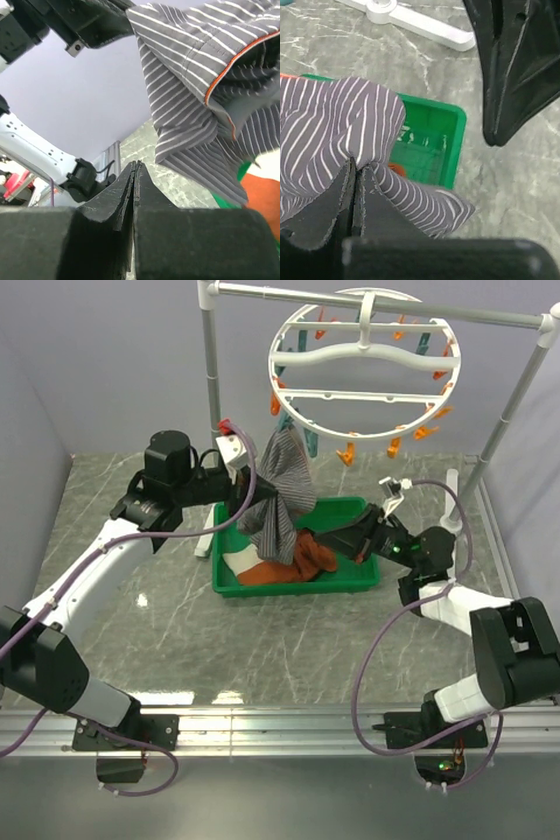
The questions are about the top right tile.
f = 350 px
For this image, determine the depth of the underwear at (369, 127). Measure in millimeters. -> 167 millimetres
For this image, determine the depth of the point at (552, 112). Measure in millimeters. -> 560 millimetres
For this image, determine the depth of the point at (323, 91). Measure in millimeters. -> 191 millimetres
